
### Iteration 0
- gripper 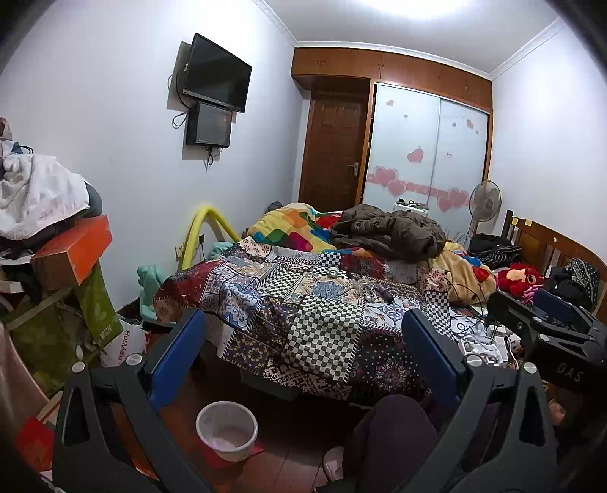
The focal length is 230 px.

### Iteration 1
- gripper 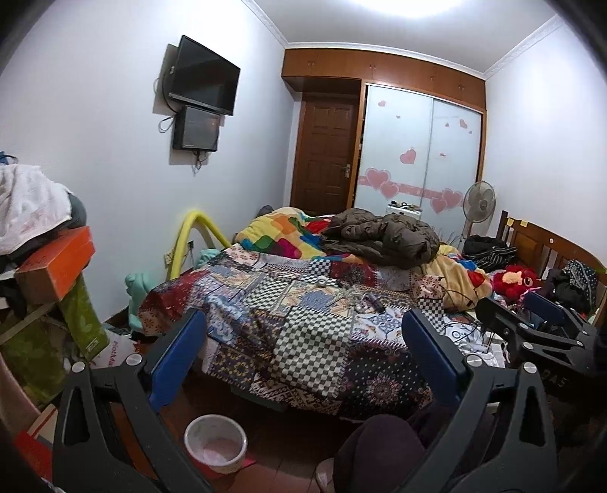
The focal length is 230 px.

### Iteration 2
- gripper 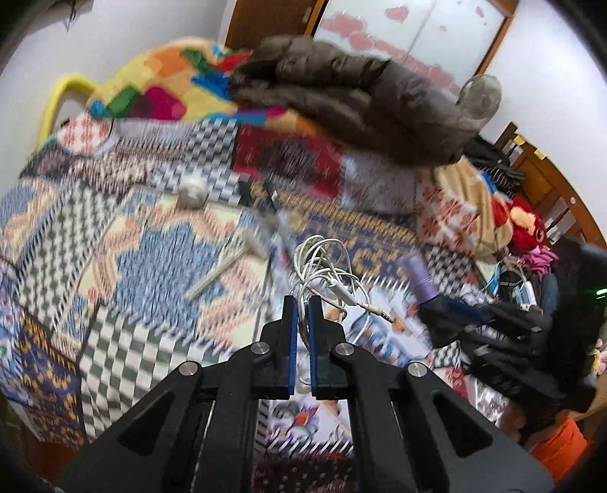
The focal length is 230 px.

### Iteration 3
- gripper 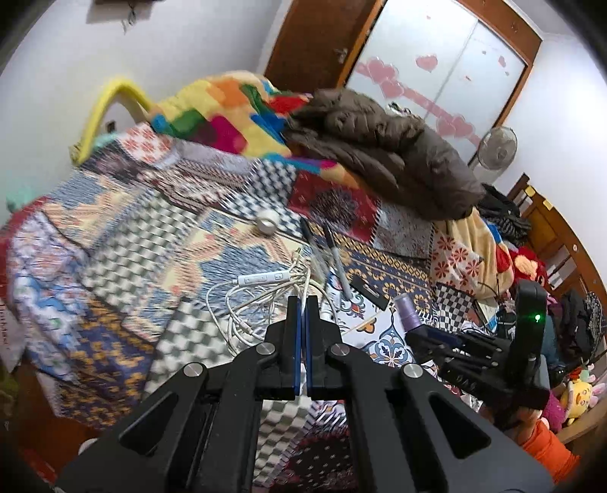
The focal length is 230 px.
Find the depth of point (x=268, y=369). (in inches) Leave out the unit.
2.9
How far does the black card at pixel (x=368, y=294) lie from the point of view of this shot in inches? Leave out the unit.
14.1
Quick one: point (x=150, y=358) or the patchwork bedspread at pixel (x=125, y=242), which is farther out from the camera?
patchwork bedspread at pixel (x=125, y=242)
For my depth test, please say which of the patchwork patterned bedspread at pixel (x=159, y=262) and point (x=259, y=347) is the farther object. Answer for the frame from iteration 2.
patchwork patterned bedspread at pixel (x=159, y=262)
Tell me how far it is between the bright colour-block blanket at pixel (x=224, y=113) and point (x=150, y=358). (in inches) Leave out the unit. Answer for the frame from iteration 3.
23.8
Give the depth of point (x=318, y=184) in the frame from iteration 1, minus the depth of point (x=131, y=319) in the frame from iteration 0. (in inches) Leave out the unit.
87.6
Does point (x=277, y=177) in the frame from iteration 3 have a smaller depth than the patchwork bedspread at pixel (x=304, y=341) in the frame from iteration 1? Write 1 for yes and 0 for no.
1
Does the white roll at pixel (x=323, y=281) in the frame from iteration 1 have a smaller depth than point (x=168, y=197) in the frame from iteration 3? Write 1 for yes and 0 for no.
0
